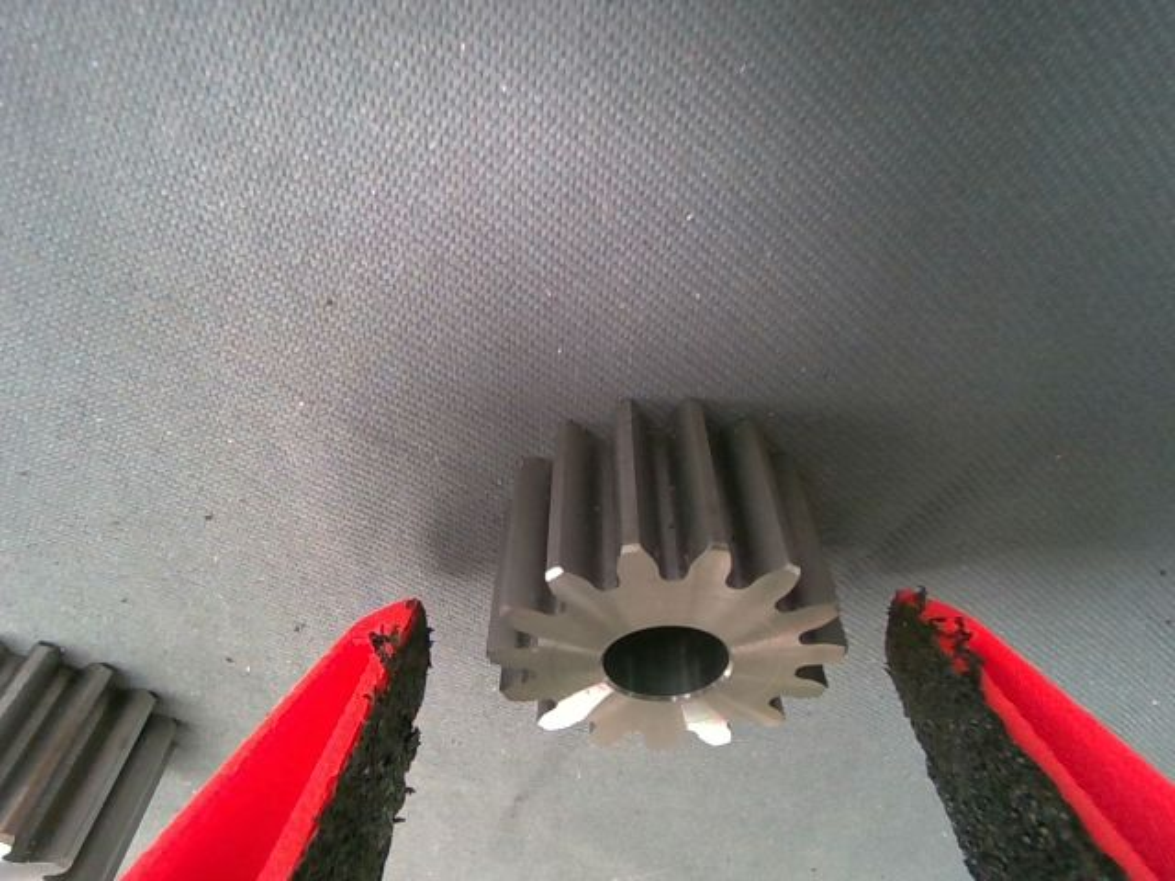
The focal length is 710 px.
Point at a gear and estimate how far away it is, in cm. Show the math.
Location: (667, 597)
Opposite edges: (498, 575), (828, 575)
Size in pixels = 828 − 498 = 330 px
Physical size ≈ 3.7 cm
Distance = focal length × physical size / size in pixels = 710 × 3.7 / 330 = 8.0 cm
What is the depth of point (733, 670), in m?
0.083
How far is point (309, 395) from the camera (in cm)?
8.7
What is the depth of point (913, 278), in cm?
7.8
